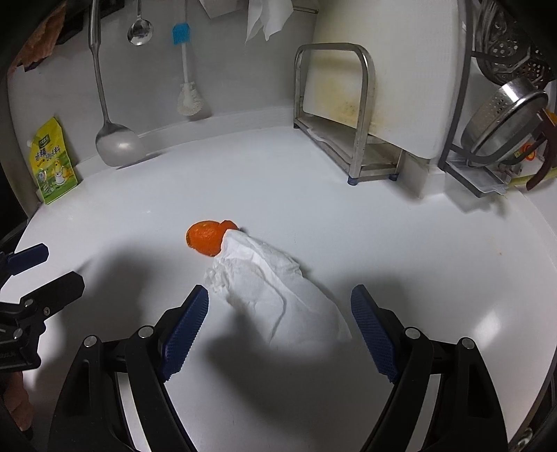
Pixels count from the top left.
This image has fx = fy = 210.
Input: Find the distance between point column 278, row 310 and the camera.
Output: 13.0 cm
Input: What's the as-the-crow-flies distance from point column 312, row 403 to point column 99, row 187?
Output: 42.8 cm
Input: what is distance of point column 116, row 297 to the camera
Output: 14.2 cm
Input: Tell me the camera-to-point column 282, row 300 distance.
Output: 13.1 cm
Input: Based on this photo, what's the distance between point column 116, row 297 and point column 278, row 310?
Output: 14.2 cm
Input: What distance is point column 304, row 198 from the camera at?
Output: 22.6 cm
